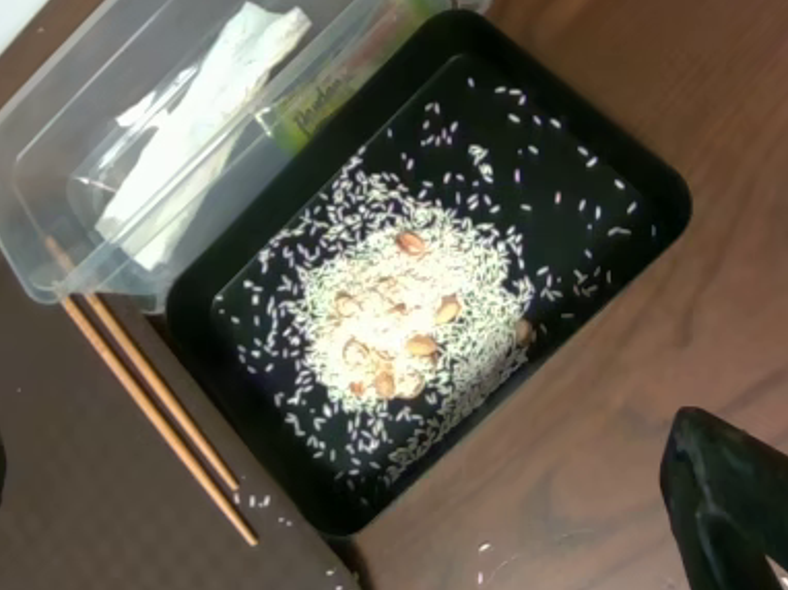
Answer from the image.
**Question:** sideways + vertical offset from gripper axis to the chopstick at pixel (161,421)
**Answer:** It's 11.1cm left and 23.9cm down in the gripper's frame.

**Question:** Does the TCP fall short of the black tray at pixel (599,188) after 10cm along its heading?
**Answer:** Yes

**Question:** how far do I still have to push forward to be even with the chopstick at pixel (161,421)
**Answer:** 28.0cm ahead.

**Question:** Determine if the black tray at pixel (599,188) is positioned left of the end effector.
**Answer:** No

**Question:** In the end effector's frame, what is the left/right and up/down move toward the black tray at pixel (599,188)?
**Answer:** Shift 15.6cm right and 7.1cm down.

